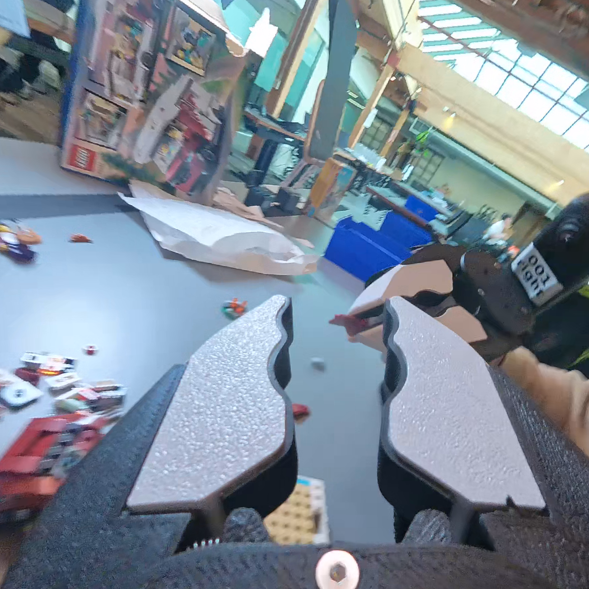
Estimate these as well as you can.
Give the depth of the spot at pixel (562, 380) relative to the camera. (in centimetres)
Around 36.5 centimeters.
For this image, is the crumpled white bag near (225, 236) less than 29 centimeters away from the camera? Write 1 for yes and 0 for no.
0
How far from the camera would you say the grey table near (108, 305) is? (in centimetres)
Around 36.0 centimeters.
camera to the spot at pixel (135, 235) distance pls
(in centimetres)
Around 50.4 centimeters.
